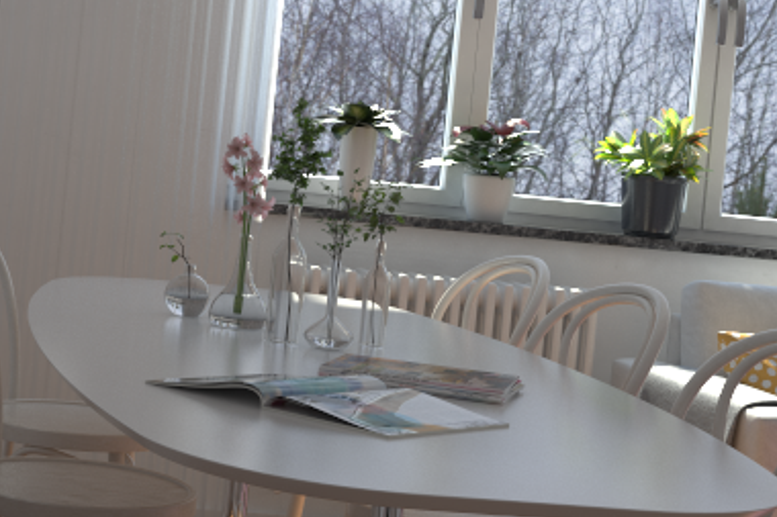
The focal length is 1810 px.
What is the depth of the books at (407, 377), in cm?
268.9
